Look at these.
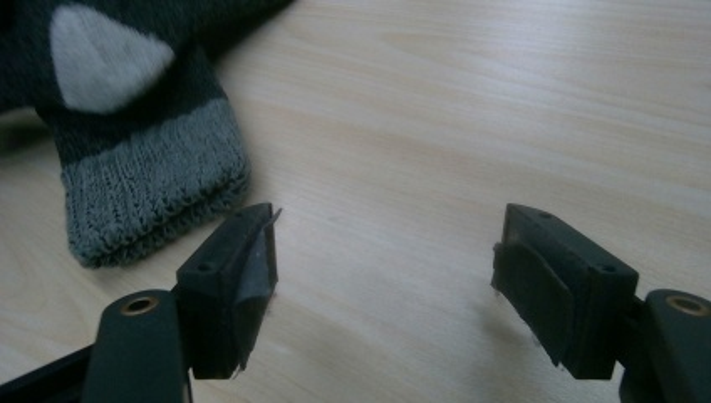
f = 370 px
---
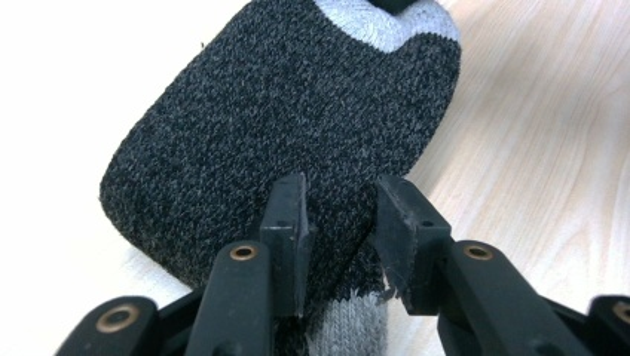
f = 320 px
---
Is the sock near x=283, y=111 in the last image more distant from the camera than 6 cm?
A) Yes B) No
A)

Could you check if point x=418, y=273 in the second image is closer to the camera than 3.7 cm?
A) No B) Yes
A)

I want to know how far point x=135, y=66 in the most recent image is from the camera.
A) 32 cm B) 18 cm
B)

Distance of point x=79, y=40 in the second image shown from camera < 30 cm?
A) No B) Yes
B)

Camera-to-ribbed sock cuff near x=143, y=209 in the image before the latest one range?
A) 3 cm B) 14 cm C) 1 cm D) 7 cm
B)

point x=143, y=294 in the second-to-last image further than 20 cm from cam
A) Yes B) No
B)

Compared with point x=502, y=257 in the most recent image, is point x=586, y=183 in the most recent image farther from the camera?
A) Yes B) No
A)

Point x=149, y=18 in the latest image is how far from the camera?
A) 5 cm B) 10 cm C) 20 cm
C)

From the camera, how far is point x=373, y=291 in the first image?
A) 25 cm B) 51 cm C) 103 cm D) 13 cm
D)

